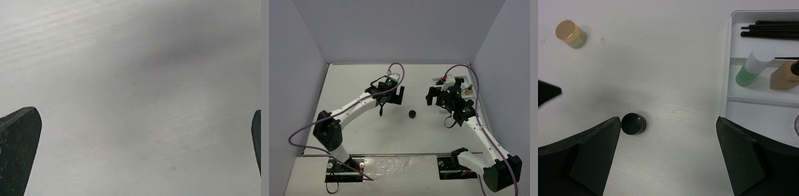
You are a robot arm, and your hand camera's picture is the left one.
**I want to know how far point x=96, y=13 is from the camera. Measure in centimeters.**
Estimated at 27.0 cm.

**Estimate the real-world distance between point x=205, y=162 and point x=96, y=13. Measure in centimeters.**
Close to 14.4 cm.

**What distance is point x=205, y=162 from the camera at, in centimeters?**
Roughly 29.1 cm from the viewpoint.

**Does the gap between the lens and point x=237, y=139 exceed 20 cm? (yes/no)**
Yes.

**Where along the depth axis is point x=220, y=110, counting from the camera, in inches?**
Around 11.1 in.

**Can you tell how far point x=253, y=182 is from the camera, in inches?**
I'd estimate 11.5 in.

